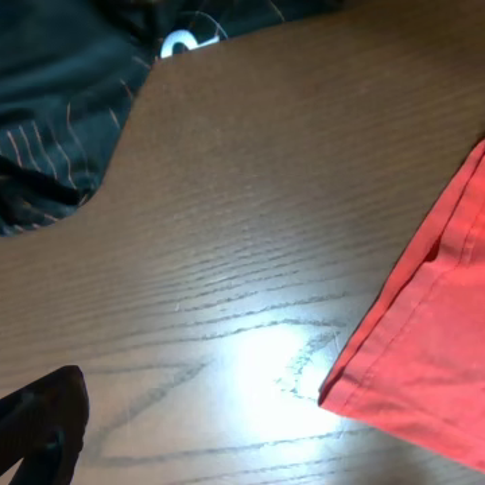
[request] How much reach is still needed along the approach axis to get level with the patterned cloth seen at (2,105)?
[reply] 17.2 cm
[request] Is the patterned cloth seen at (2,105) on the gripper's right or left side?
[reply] left
